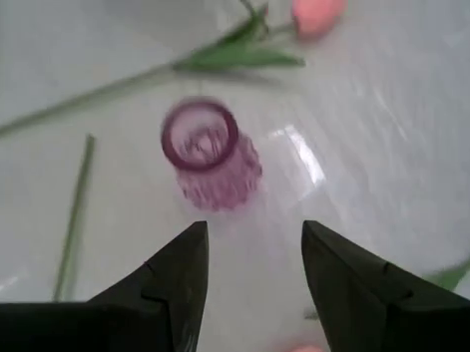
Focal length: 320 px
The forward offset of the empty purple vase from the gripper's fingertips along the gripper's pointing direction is 0.05 metres.
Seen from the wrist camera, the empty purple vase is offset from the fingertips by 0.02 metres left.
